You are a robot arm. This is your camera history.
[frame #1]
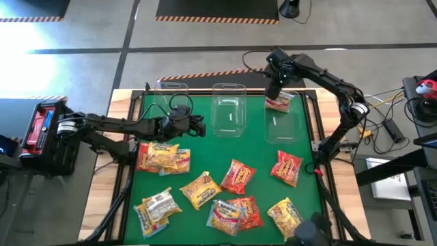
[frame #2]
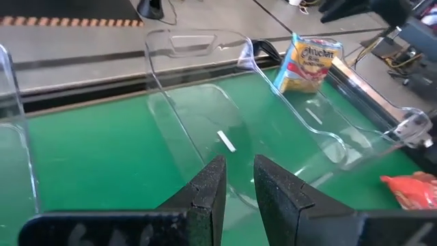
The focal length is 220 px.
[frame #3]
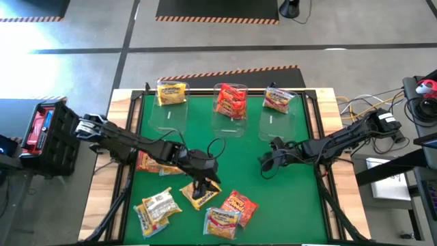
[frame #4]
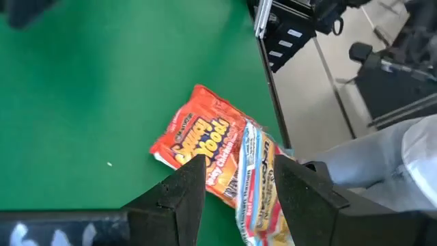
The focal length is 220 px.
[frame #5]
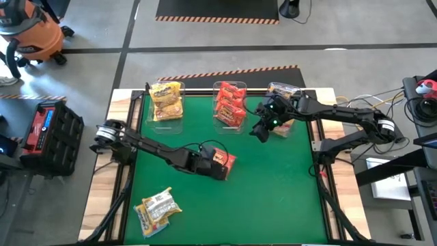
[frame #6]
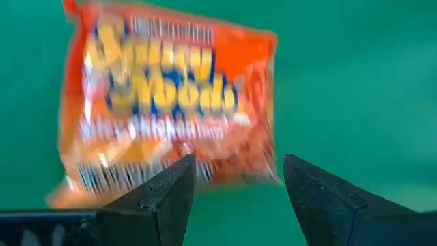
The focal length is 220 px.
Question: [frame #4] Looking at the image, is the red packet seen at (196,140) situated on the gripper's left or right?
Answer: With the gripper as reference, the red packet seen at (196,140) sits to the left.

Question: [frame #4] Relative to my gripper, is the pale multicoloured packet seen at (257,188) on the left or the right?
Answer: Relative to the gripper, the pale multicoloured packet seen at (257,188) is on the right.

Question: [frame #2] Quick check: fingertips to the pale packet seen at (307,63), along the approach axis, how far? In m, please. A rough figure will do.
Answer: Only counting the approach direction, the pale packet seen at (307,63) is forward of the fingertip plane by 0.34m.

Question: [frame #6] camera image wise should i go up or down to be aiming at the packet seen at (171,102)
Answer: As shown by the wrist cam, the gripper reaches the packet seen at (171,102) in aim by moving up.

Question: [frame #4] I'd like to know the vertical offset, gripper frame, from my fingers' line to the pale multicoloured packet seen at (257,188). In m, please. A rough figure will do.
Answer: According to the wrist camera, the pale multicoloured packet seen at (257,188) sits relative to the claw's center line at 0.08m down.

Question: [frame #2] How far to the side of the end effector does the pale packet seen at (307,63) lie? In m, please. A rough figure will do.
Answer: Measured left/right from the fingertips, the pale packet seen at (307,63) sits 0.16m to the right.

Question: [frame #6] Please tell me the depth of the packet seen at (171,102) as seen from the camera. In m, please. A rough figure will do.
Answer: The camera is separated from the packet seen at (171,102) by 0.13m.

